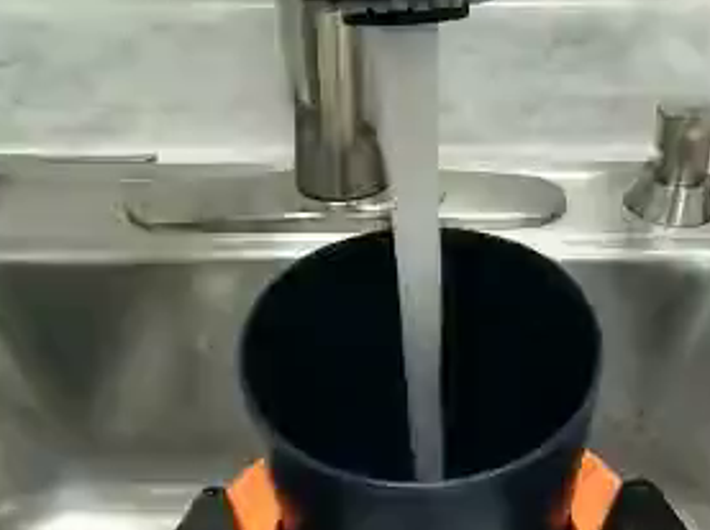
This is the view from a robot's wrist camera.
What distance separates the spot at (44, 126) from the camera? A rough figure will do. Reply in plain English.
=> Estimated at 18 inches.
Determine the additional camera distance of the spot at (621, 247) over the spot at (593, 510). A rough figure will do. Reply in plain English.
=> Estimated 8 inches.
Can you tell me whether the spot at (175, 423) or the spot at (639, 224) is closer to the camera? Reply in plain English.
=> That's the spot at (639, 224).
Camera distance of the spot at (206, 474)? A rough figure will do. Reply in plain English.
=> I'd say 17 inches.
Work out how far the spot at (1, 390) is from the camera's viewpoint. A rough figure will do. Reply in plain English.
=> Roughly 16 inches from the viewpoint.
Tell me the distance between the spot at (1, 390) and the spot at (621, 247). A rough figure will do. Reply in plain English.
=> About 15 inches.
Please estimate how far the spot at (593, 510) lies from the spot at (639, 224). A rough figure will do. Reply in plain English.
=> roughly 10 inches
